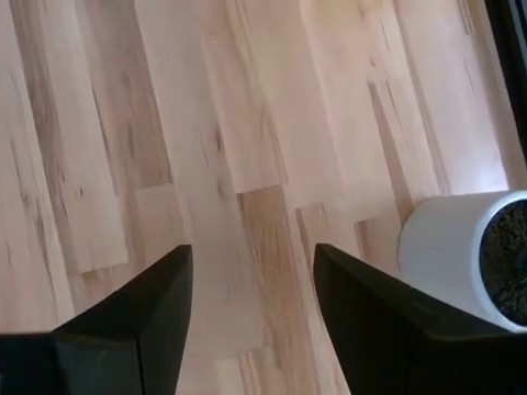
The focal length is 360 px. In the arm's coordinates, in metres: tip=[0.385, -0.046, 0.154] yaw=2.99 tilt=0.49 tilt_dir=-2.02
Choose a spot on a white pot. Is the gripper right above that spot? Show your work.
White pot: at (448, 223)
Spot straight below the gripper: (205, 247)
Offset right in the image ≈ 0.171 m
Offset up in the image ≈ 0.017 m
Image right, in the arm's axes = (cos(yaw), sin(yaw)) = (cos(2.99), sin(2.99)) = (-0.989, 0.151)
Image up, in the arm's axes = (-sin(yaw), cos(yaw)) = (-0.151, -0.989)
Move = offset right * image right + offset up * image up = 0.171 * (-0.989, 0.151) + 0.017 * (-0.151, -0.989) = (-0.172, 0.009) m
Target = tip + move = (0.385, -0.046) + (-0.172, 0.009) = (0.213, -0.037) m
Distance to move = sqrt((-0.172)^2 + 0.009^2) = 0.172 m
Lined up (within 0.02 m)? 0.172 >= 0.02, so no
